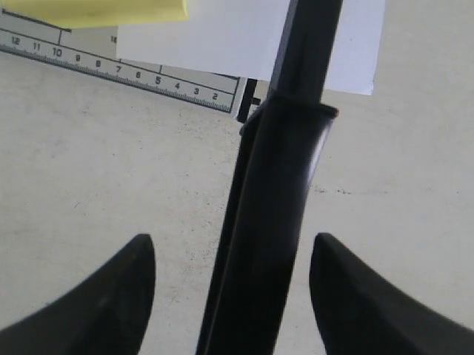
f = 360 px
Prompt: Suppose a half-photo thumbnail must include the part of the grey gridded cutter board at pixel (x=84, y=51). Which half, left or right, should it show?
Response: left

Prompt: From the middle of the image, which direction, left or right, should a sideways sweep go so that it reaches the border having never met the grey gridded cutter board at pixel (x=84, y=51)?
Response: right

